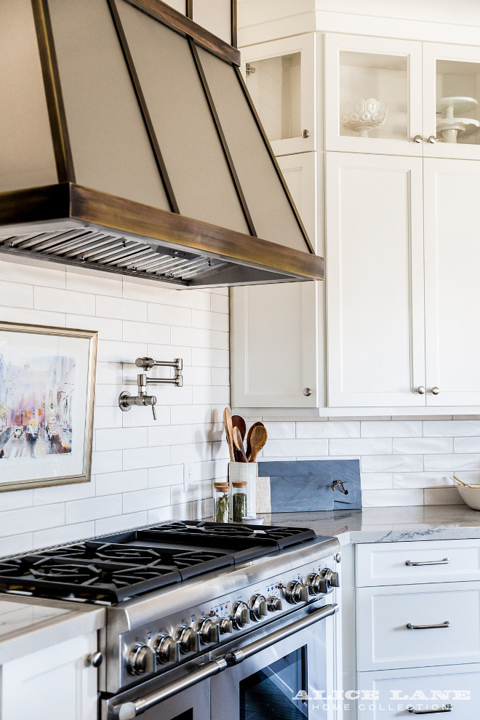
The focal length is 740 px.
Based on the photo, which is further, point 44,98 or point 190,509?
point 190,509

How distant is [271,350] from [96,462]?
0.97 metres

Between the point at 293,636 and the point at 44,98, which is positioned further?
the point at 293,636

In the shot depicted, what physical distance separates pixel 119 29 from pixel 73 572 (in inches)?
55.9

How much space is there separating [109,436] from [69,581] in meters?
0.76

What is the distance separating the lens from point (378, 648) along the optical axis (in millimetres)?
2662

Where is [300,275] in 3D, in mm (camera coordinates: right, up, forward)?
(190, 265, 2314)

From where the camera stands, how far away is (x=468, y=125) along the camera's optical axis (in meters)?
3.19

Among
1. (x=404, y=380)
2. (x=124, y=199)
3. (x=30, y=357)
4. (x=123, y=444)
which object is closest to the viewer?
(x=124, y=199)

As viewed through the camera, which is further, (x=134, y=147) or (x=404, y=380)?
(x=404, y=380)

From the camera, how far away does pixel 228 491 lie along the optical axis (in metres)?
2.89

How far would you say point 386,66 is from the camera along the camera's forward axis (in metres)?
3.13

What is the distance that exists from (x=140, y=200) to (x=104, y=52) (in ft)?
1.43

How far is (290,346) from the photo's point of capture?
3.06m

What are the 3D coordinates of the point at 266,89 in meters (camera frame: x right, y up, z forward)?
(0.11, 1.15, 3.15)

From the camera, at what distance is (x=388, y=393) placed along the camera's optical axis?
3021 mm

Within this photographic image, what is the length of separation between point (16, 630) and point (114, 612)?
0.23 meters

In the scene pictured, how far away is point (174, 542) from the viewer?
2422 mm

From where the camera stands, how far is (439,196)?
310cm

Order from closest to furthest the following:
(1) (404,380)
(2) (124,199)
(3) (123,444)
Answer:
(2) (124,199) < (3) (123,444) < (1) (404,380)

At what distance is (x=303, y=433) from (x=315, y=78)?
1.52 m

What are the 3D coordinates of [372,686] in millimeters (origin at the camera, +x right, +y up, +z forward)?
(471, -1168, 2646)

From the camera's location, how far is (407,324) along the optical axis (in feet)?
10.0
